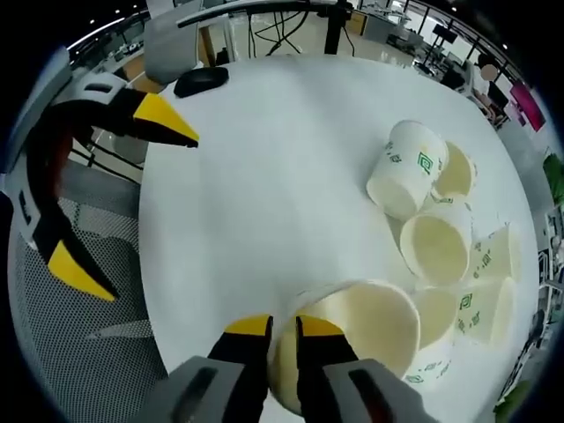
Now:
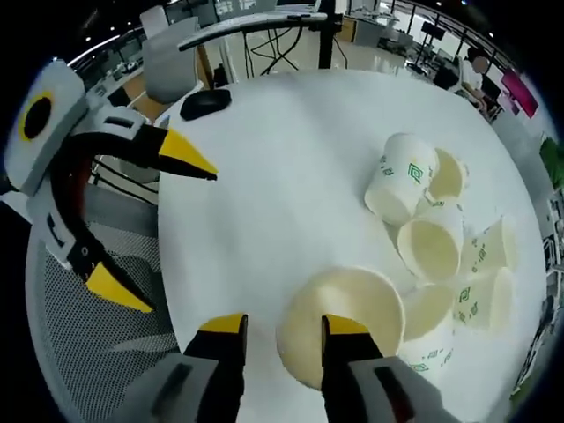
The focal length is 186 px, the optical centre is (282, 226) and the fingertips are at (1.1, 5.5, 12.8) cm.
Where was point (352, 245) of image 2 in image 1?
[350, 238]
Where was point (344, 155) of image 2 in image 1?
[347, 142]
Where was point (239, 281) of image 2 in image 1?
[223, 274]
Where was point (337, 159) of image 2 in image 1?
[337, 144]
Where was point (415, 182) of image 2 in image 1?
[424, 173]
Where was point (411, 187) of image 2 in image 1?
[420, 178]
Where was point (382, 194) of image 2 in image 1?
[387, 183]
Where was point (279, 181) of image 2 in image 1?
[274, 163]
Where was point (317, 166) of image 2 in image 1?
[316, 150]
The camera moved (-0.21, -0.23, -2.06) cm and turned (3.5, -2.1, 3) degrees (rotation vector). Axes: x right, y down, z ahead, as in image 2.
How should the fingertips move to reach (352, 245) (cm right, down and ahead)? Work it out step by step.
Match in image 1: (350, 238)
Lens distortion: small
With the camera's turn undone = (350, 238) rotated by (-3.5, 2.1, -3) degrees = (359, 246)
Disparity in x = 359 - 352 = 7 px, too small to triangulate
Estimated depth: about 17.8 cm
Right of the camera: about 7.1 cm
Down from the camera: about 1.9 cm
From the fingertips = (right, down, depth) - fingertips = (7.1, 1.9, 17.8) - (1.1, 5.5, 12.8) = (6.0, -3.6, 5.0) cm
Would the fingertips close on that exact spot? no
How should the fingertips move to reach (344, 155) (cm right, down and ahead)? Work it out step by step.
Match in image 1: (347, 142)
Lens distortion: too large to triangulate
Estimated depth: about 21.7 cm
Right of the camera: about 7.9 cm
Down from the camera: about -9.2 cm
From the fingertips = (right, down, depth) - fingertips = (7.9, -9.2, 21.7) - (1.1, 5.5, 12.8) = (6.8, -14.7, 8.9) cm
Would the fingertips close on that exact spot? no
